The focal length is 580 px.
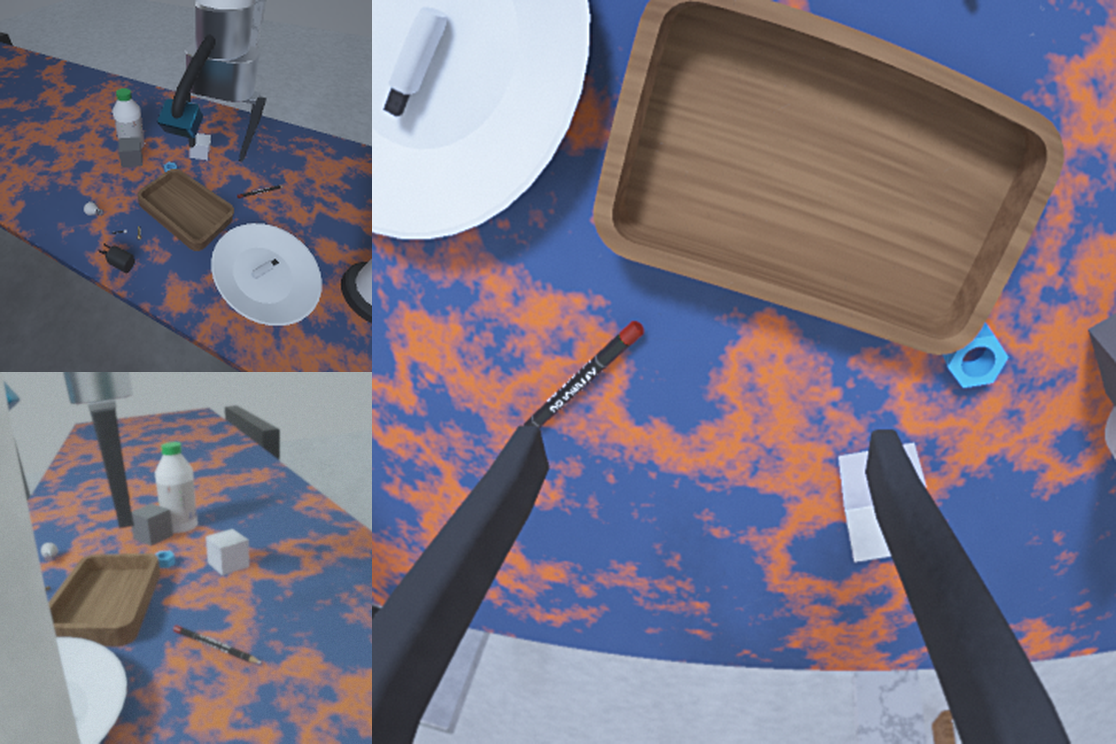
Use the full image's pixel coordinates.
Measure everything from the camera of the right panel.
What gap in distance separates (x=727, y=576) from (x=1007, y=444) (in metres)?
0.193

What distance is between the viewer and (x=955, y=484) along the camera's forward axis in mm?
306

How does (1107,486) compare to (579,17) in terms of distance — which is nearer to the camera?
(579,17)

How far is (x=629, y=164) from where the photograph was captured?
0.696ft

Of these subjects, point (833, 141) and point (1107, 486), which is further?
point (1107, 486)

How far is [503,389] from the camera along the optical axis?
0.937ft

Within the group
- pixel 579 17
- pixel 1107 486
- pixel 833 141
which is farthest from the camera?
pixel 1107 486

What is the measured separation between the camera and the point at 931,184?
0.709 ft

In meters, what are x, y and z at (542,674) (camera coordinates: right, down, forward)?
(-0.960, 1.453, 2.377)

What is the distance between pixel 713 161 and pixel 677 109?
0.026 metres

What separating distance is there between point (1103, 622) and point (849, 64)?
0.465 metres

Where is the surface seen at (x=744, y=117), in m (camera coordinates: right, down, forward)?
(0.001, -0.098, 0.206)

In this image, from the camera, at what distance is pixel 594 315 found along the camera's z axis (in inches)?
10.22

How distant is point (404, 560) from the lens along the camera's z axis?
383 mm

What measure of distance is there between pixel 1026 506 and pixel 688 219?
0.256 m

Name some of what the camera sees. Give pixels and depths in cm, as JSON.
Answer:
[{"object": "plug", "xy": [414, 58], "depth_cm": 17.9}, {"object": "tray", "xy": [822, 171], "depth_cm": 21.6}, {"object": "nut", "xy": [981, 365], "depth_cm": 25.7}, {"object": "pencil", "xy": [586, 374], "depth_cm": 26.8}, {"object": "plate", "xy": [445, 128], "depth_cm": 20.8}]

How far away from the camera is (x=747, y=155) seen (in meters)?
0.214

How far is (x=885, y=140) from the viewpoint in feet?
0.682
